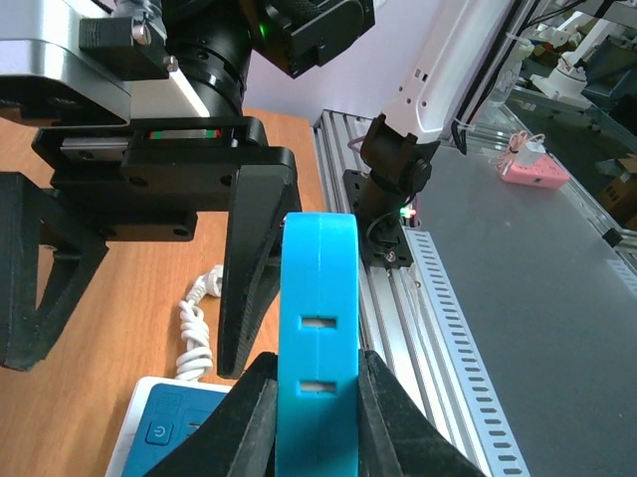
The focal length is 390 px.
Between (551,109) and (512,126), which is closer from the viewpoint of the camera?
(512,126)

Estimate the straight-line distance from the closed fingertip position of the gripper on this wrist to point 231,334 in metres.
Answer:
0.056

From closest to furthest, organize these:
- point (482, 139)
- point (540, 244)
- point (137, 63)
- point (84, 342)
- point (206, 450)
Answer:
1. point (206, 450)
2. point (137, 63)
3. point (84, 342)
4. point (540, 244)
5. point (482, 139)

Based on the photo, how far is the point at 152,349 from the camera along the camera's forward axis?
34.8cm

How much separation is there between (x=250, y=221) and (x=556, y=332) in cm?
51.1

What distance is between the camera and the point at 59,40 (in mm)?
101

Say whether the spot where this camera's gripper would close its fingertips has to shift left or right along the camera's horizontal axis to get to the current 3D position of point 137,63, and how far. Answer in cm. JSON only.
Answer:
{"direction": "left", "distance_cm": 5.4}

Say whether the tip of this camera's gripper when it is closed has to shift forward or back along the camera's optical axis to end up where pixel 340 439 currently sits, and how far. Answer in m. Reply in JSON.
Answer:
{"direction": "back", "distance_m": 0.019}

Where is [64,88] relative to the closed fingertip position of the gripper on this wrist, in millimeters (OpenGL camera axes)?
(-70, 74, -11)

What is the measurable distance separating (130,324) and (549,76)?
1592 millimetres

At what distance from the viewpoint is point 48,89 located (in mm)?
107

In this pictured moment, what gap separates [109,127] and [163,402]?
16.5cm

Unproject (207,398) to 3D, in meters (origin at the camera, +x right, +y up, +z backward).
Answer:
(-0.067, -0.103, -0.243)

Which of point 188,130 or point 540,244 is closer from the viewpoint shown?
point 188,130

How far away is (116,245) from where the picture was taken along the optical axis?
41.7 cm

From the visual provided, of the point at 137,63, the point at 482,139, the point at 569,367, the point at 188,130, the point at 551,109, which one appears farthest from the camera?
the point at 551,109

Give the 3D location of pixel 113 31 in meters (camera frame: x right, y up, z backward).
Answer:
(-0.056, 0.056, -0.106)

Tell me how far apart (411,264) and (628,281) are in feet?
1.351

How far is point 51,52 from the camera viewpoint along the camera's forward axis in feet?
0.328

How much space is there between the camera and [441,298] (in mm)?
490

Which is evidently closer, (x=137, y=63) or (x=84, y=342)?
(x=137, y=63)

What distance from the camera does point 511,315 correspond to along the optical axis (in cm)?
50.4

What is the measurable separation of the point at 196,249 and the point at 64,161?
273 millimetres

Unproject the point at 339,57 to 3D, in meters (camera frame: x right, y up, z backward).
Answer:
(0.045, 0.328, -0.713)

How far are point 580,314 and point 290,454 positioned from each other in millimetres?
607

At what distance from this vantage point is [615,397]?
17.83 inches

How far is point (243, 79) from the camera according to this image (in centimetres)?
21.7
